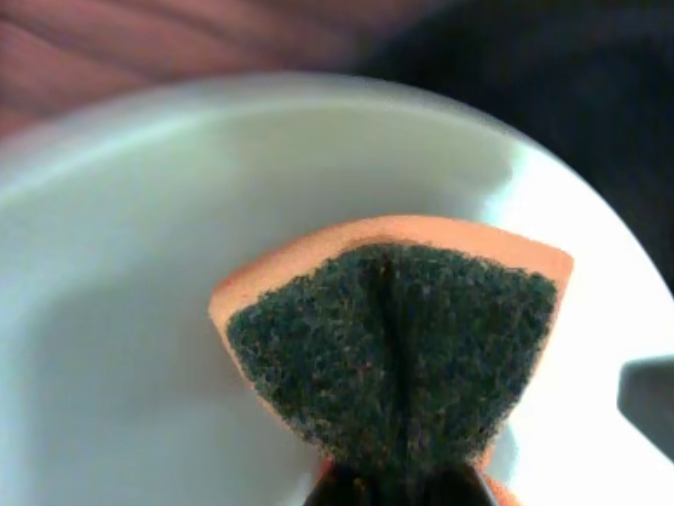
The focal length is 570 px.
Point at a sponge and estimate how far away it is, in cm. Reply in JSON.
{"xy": [384, 320], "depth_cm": 8.0}
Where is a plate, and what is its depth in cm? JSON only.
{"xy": [65, 442], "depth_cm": 9.8}
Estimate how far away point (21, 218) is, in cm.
8.9
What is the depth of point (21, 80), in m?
0.106
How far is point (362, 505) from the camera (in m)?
0.074
